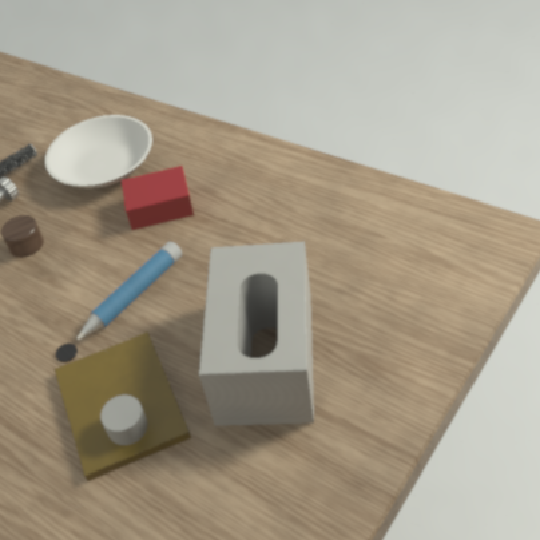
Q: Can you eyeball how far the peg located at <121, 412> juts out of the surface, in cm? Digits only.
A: 2
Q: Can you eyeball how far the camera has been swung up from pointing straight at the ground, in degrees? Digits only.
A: 43
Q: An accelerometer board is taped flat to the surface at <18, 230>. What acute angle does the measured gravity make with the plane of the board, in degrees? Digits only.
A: 89
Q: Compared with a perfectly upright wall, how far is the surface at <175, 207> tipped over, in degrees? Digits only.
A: 0
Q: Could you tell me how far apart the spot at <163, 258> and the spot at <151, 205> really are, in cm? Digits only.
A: 6
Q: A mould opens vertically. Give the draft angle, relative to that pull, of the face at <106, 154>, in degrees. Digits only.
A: 90
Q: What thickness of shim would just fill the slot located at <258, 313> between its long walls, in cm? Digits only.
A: 3
